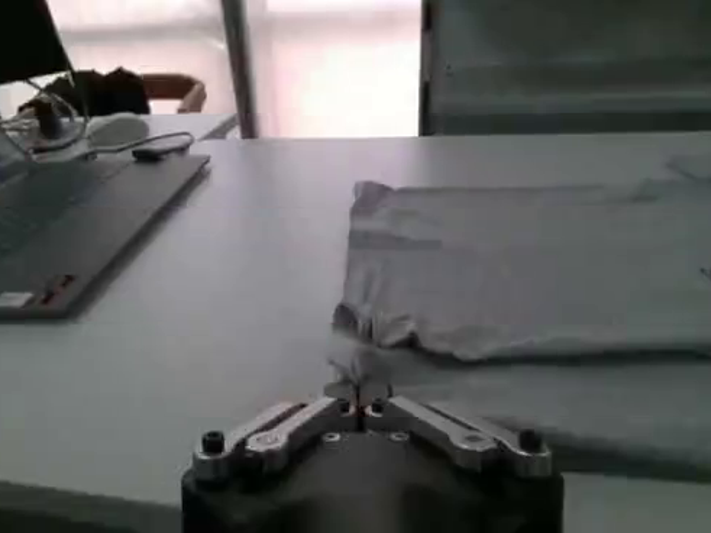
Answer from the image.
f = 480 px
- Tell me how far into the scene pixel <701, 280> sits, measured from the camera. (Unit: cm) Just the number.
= 34.2
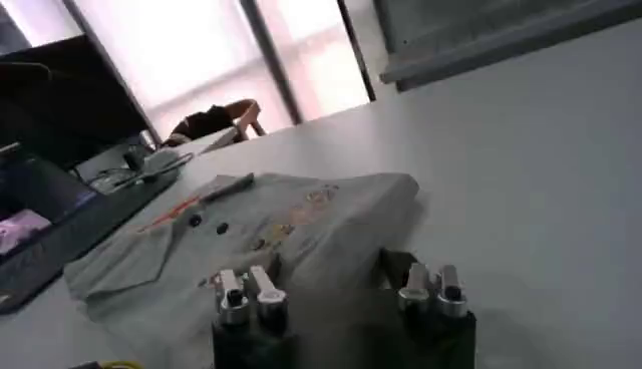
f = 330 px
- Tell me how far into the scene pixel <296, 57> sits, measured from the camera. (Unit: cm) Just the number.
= 179.5
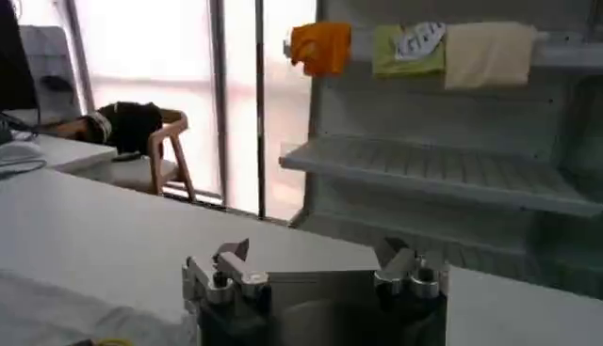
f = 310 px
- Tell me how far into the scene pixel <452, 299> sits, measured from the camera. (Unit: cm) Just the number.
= 35.6
